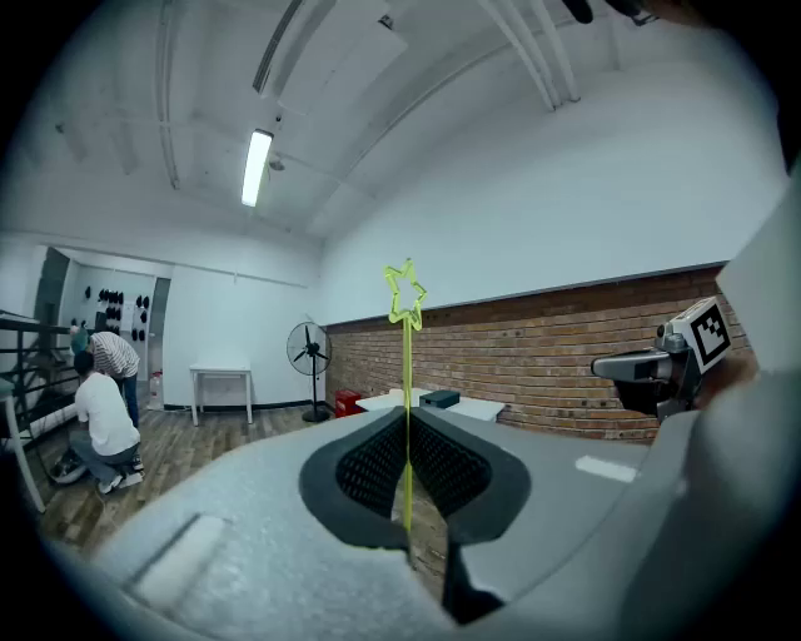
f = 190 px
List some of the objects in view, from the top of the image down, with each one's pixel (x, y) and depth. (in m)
1. black pedestal fan: [308, 346], 2.576 m
2. dark gray box: [438, 398], 1.078 m
3. red box: [346, 399], 2.000 m
4. white table: [482, 410], 1.011 m

